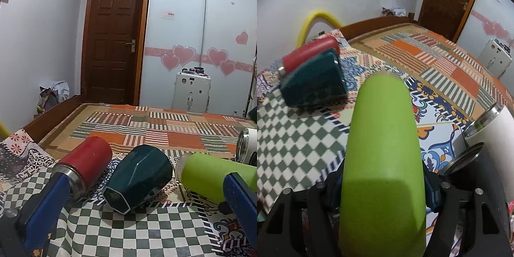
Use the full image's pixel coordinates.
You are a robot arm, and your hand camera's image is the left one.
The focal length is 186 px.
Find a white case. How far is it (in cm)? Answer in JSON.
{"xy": [191, 89], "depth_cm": 182.6}
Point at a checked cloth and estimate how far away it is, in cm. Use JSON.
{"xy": [128, 252], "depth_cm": 16.4}
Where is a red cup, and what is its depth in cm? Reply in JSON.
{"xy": [86, 165], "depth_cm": 24.3}
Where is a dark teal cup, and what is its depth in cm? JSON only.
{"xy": [140, 180], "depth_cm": 21.5}
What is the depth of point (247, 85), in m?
2.156
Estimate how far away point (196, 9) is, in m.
1.885
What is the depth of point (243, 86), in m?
2.162
